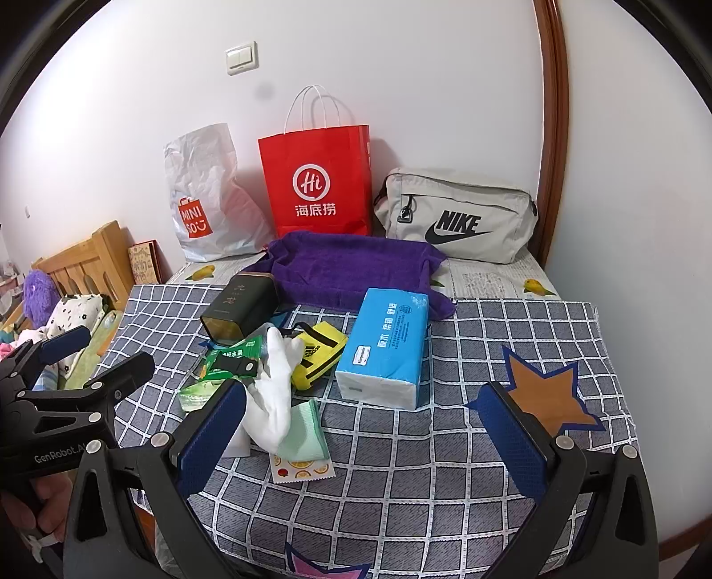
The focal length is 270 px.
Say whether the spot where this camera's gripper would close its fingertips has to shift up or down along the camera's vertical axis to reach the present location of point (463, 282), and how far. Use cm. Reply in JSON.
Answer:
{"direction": "up", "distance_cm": 7.5}

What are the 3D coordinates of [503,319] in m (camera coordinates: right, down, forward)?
(0.226, 0.026, 0.395)

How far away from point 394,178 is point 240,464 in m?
0.591

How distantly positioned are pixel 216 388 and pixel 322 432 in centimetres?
13.1

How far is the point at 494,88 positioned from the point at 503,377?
67.2 centimetres

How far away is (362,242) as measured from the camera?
587 mm

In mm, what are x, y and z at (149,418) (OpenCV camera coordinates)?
(-301, 164, 277)

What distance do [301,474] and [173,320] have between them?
39.9cm

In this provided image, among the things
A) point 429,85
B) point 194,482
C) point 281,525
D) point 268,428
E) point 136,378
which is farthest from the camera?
point 429,85

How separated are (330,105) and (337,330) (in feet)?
1.802

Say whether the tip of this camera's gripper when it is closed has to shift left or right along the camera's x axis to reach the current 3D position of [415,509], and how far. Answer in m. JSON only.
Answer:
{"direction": "right", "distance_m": 0.048}

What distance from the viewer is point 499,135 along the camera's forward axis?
547 millimetres

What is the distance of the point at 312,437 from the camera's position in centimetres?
26.4

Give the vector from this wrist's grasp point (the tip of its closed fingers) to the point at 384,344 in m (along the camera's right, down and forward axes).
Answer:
(0.025, 0.010, 0.175)

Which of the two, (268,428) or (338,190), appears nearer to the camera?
(268,428)

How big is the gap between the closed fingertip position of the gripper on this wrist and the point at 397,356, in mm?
166

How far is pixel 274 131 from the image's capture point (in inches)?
23.01

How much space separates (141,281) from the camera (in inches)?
32.17

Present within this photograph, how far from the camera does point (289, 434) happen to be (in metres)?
0.261

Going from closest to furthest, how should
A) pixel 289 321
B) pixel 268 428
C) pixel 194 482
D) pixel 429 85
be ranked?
pixel 194 482 → pixel 268 428 → pixel 289 321 → pixel 429 85

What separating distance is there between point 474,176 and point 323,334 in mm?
475

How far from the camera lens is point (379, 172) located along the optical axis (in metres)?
0.644

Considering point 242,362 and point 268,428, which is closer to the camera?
point 268,428

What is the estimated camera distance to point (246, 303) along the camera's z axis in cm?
37.8

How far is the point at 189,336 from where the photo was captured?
403mm

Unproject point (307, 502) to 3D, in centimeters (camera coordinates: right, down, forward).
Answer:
(-5.4, 19.7, 21.4)

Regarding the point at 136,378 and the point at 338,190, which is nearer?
the point at 136,378
